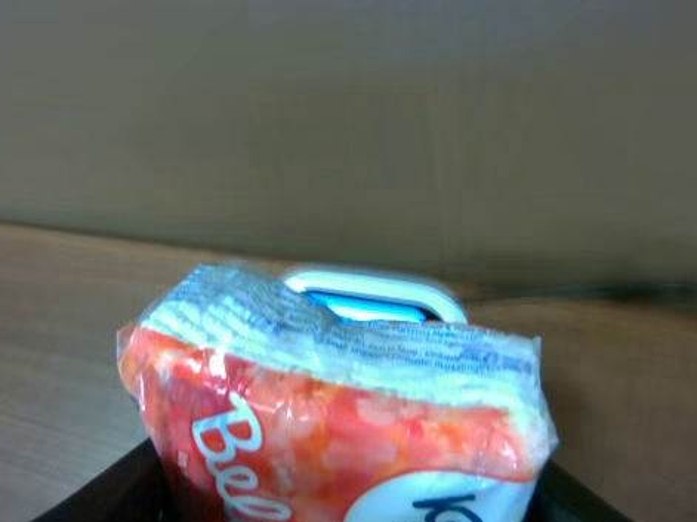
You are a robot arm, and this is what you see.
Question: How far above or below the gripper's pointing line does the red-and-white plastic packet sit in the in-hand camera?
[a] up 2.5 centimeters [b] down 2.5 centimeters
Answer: [a]

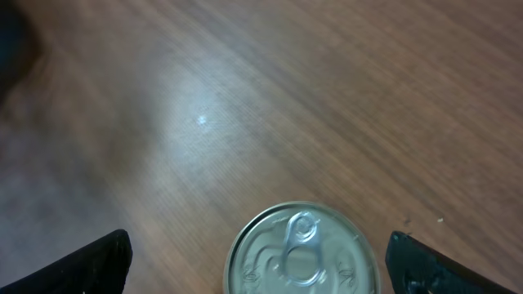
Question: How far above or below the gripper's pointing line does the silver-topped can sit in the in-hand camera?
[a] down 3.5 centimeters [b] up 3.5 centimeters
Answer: [a]

